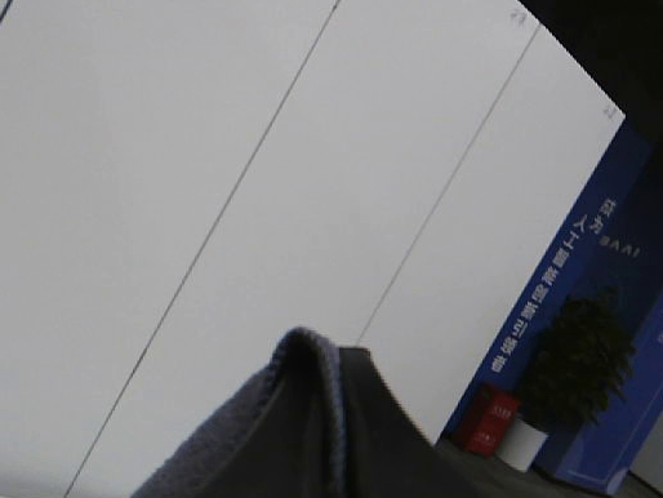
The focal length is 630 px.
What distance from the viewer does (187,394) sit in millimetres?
1157

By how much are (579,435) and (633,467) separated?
5.720 feet

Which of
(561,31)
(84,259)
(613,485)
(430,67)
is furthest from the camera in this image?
(613,485)

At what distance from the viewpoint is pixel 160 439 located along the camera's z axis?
3.801 feet

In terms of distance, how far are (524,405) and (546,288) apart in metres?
1.007

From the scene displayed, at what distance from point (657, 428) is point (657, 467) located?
37.7 cm

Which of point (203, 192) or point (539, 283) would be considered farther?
point (539, 283)

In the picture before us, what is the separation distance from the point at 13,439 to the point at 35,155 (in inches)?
18.15

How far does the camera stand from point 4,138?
0.899 metres

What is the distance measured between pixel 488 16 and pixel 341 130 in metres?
0.377

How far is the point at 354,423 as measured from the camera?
90mm

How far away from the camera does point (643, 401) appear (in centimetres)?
584.9

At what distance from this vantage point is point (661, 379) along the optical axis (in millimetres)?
5892

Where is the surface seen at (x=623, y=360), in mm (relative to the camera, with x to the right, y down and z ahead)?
(2448, 932, 5434)

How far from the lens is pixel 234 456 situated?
0.269ft

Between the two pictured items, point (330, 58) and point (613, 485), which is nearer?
point (330, 58)

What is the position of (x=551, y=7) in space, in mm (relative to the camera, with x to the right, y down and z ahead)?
(1575, -1734, 4551)

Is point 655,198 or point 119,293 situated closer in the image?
point 119,293

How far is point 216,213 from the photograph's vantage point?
1078 millimetres

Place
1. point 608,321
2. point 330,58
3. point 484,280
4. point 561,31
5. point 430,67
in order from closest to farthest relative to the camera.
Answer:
point 330,58 < point 430,67 < point 484,280 < point 561,31 < point 608,321

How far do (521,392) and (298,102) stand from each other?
16.159 ft

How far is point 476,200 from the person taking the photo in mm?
1356

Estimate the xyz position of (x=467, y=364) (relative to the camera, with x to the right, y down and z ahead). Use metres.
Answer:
(0.318, 0.269, 1.504)
